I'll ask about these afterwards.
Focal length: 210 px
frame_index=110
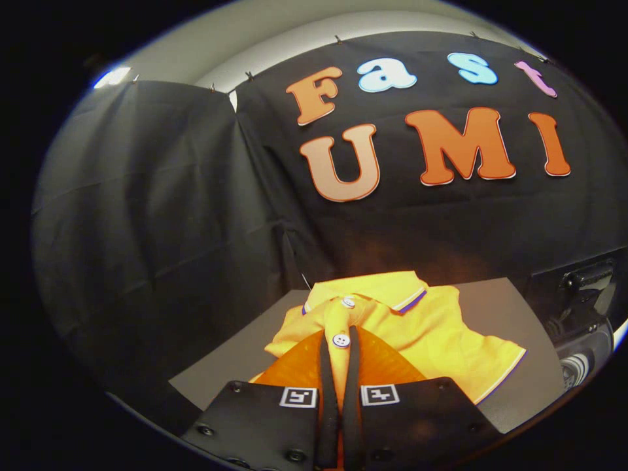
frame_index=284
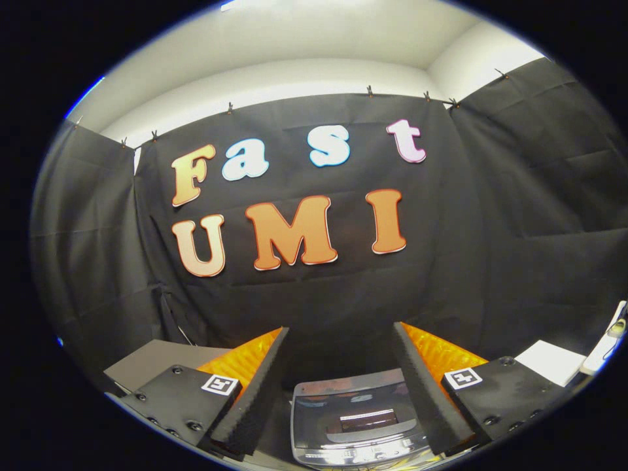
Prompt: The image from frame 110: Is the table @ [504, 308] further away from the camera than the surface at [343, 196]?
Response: No

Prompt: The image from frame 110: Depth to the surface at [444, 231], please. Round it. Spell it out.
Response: Twenty-five inches

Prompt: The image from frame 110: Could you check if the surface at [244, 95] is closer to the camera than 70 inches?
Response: Yes

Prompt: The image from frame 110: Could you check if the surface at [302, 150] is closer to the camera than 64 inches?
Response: Yes

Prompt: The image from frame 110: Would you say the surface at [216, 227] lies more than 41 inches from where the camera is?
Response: No

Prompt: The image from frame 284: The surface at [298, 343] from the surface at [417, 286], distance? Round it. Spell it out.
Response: Twenty-six inches

